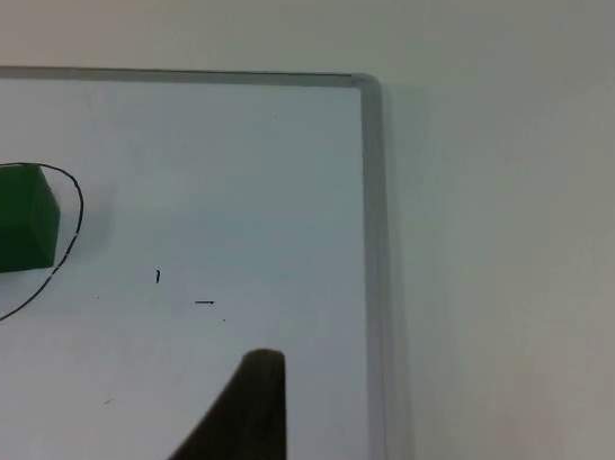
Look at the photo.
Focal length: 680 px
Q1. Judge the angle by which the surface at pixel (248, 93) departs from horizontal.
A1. 0°

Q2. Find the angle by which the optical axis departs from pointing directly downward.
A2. 39°

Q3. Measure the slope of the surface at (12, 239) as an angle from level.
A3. 86°

